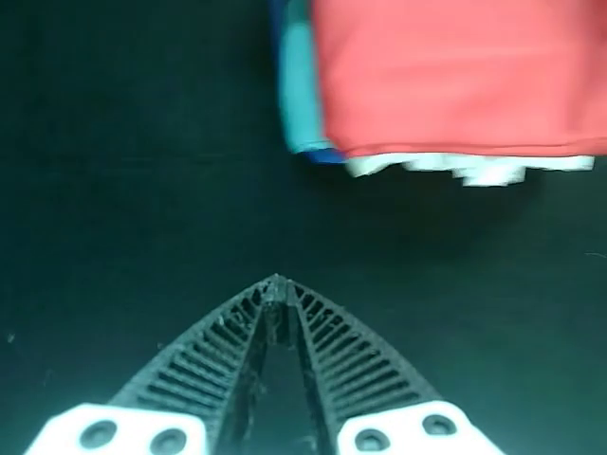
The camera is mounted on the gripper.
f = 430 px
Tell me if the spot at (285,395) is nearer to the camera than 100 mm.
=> no
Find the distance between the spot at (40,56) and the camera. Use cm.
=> 29.4 cm
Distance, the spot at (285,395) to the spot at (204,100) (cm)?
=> 19.9 cm
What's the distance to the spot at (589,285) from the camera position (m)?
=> 0.278 m
